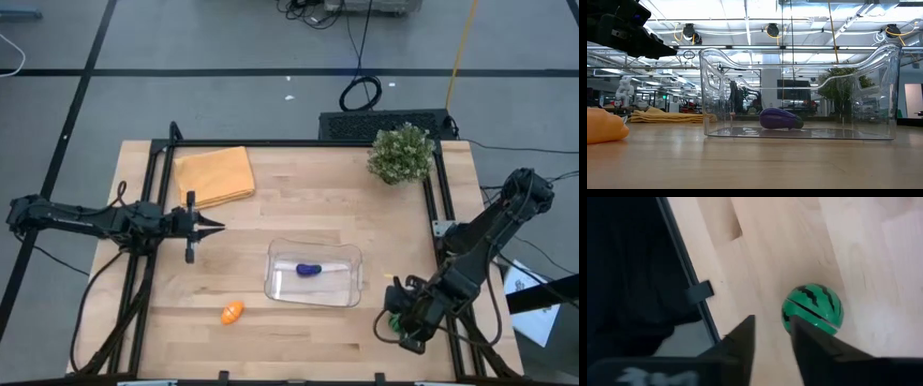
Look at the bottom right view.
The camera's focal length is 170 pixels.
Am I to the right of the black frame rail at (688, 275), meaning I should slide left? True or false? true
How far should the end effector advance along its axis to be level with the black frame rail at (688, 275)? 11 cm
